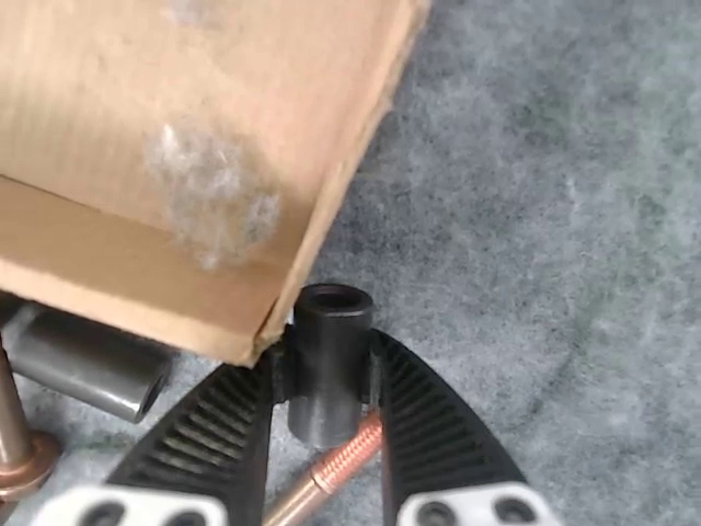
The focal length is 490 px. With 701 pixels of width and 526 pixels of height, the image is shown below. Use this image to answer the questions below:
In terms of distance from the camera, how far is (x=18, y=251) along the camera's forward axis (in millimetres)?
89

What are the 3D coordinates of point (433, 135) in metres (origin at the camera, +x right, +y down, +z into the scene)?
(0.018, -0.032, 0.123)

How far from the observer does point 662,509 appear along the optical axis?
14.0cm

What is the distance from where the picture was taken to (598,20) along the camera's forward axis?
11.7 cm

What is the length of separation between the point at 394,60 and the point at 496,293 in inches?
2.86

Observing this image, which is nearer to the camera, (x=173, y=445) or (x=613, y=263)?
(x=173, y=445)

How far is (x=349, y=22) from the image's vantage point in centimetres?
11.2

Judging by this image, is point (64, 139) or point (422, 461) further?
point (64, 139)

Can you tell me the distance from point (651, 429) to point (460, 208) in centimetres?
8.1

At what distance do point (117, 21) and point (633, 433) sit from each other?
169 millimetres

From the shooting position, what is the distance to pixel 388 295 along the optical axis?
0.431ft

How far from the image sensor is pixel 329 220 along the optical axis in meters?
0.081

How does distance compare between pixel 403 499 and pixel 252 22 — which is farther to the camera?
pixel 252 22

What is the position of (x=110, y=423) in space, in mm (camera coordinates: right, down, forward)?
(-72, 46, 142)

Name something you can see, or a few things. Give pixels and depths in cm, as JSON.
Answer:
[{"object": "copper bolt", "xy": [330, 475], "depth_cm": 13.4}, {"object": "cardboard box", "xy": [165, 164], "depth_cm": 11.3}, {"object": "dark sleeve", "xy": [326, 384], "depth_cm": 11.3}]

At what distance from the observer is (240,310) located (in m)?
0.094

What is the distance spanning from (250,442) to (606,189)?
0.334 ft

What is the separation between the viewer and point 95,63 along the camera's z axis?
11.7cm
